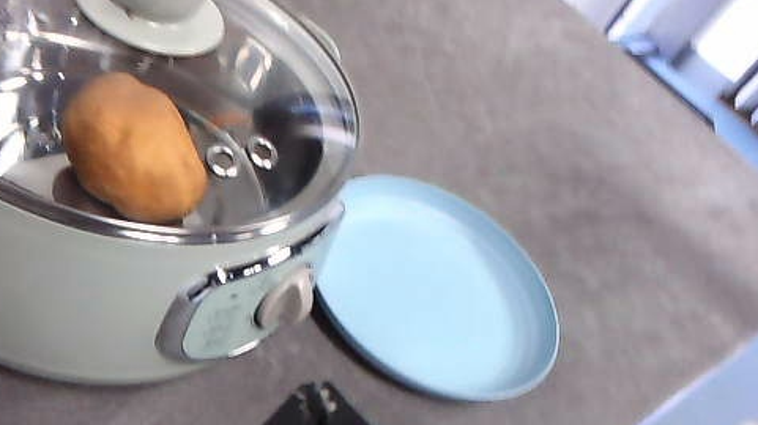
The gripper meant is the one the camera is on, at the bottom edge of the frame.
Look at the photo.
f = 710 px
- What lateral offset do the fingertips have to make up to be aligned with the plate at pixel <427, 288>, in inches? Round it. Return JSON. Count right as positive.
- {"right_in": 3}
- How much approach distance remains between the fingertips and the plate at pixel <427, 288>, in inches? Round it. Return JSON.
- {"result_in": 15}
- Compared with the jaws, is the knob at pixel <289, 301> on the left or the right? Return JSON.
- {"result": "left"}
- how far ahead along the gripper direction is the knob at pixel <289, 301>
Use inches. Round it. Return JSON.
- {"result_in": 8}
